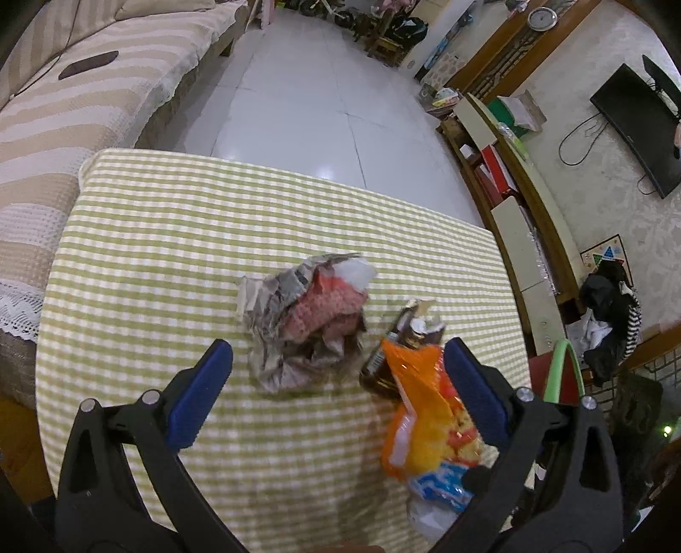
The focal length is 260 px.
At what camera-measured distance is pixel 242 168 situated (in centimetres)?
22.0

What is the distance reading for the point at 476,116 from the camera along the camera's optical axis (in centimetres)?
131.5

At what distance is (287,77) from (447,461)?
1666 mm

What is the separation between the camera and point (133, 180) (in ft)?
0.542

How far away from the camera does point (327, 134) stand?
1.066 metres

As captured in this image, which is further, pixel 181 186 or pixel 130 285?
pixel 181 186

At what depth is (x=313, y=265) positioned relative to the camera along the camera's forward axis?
0.140 m

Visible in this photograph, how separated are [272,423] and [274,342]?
0.060m

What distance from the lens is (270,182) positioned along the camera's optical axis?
0.227 metres

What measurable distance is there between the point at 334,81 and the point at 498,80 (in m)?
1.352

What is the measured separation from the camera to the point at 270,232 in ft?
0.675

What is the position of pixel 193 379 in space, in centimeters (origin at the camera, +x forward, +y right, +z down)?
(7.7, -5.2, 4.0)

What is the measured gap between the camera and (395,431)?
0.144 meters

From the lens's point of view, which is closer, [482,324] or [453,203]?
[482,324]

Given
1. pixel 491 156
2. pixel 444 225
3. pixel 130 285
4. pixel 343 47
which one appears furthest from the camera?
pixel 343 47

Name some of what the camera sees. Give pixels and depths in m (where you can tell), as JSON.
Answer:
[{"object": "green curved bar", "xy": [555, 372]}, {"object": "newspaper wad", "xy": [307, 319], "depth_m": 0.130}, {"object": "low wooden cabinet", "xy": [511, 204], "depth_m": 1.124}, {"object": "wall TV", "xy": [639, 128]}, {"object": "striped sofa", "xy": [85, 106]}, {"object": "orange bag", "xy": [426, 417], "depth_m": 0.139}]

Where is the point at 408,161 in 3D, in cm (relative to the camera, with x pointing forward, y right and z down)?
(125.1, 35.9, -54.7)

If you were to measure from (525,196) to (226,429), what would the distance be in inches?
57.09
